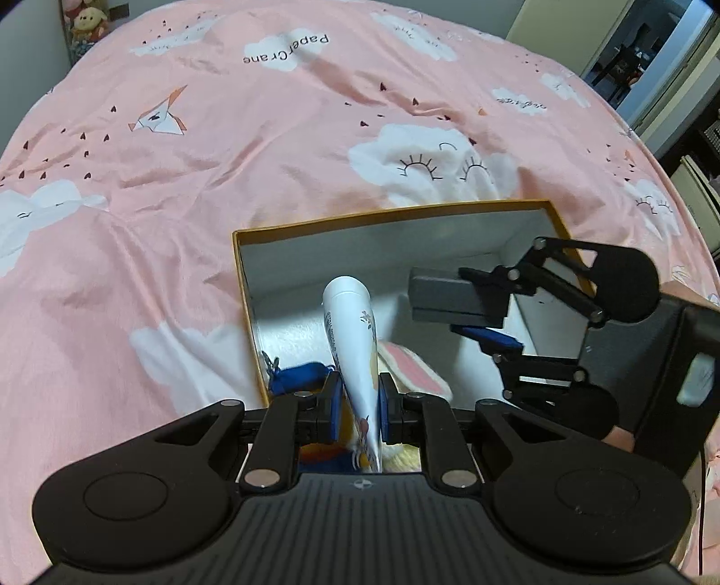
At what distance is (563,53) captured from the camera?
3.733ft

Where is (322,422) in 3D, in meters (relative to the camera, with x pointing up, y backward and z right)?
(-0.034, -0.095, -0.012)

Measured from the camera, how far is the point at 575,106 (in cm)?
66.5

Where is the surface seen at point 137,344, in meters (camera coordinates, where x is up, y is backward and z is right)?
(-0.030, -0.213, -0.173)

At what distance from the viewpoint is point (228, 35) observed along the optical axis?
0.433 metres

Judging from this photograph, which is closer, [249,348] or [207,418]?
[207,418]

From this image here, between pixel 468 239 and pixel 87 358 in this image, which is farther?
pixel 468 239

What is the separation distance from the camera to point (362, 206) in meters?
0.335

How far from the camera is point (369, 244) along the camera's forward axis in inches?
10.57

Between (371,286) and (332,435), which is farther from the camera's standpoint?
(371,286)

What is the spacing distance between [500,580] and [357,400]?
93 mm

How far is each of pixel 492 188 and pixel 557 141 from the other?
6.08 inches

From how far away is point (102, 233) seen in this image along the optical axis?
22.4cm

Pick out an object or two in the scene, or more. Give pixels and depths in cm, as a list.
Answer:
- open box (392, 215): 23.5 cm
- white tube (353, 333): 14.2 cm

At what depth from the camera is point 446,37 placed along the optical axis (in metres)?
0.631

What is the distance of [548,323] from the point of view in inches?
12.23

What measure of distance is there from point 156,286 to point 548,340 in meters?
0.373

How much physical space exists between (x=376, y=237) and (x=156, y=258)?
0.193 meters
